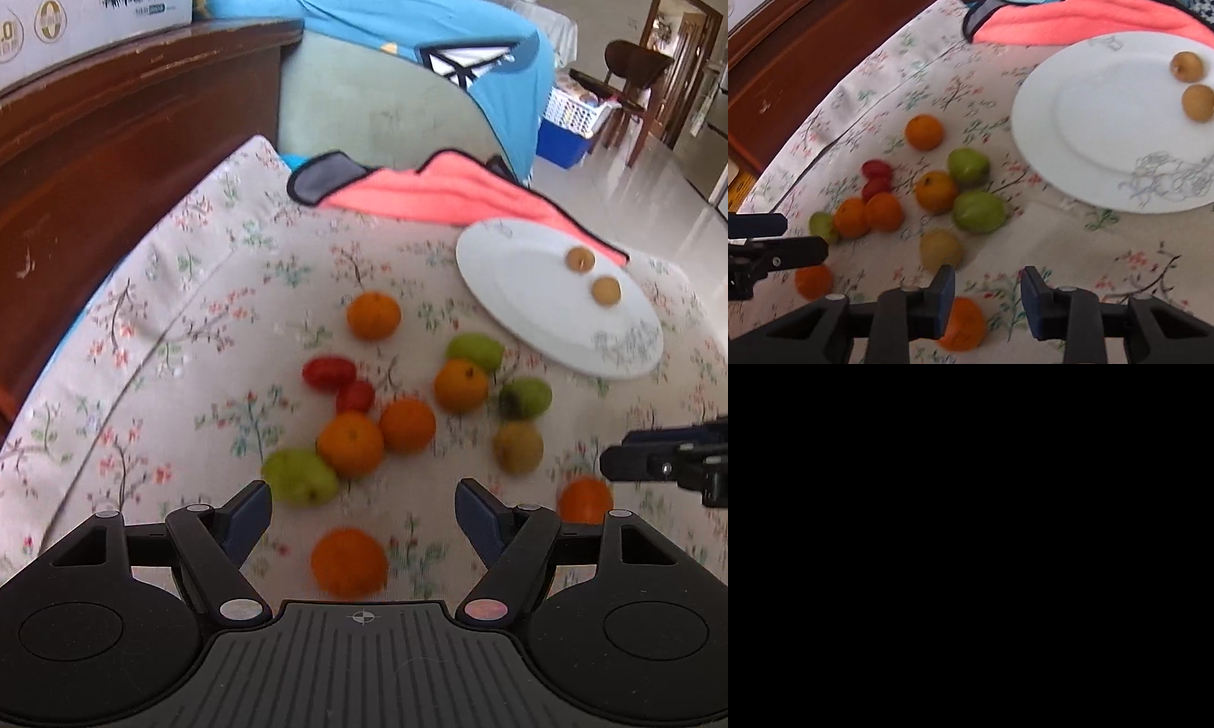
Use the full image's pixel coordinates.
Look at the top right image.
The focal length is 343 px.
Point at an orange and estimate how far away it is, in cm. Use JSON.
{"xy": [964, 326], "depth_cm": 17.1}
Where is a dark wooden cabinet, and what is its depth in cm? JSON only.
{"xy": [828, 36], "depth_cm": 35.9}
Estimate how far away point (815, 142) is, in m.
0.358
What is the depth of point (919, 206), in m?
0.261
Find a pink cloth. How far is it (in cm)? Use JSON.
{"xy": [1081, 15], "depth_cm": 31.3}
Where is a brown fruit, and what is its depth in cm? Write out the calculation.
Position in the image: (941, 250)
Opposite edges: (919, 254), (962, 245)
Apparent size = √((962 − 919)² + (254 − 245)²) = 44 px
Physical size ≈ 2.8 cm
Depth = focal length × physical size / apparent size = 343 × 2.8 / 44 = 21.8 cm
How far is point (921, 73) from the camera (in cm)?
39.8
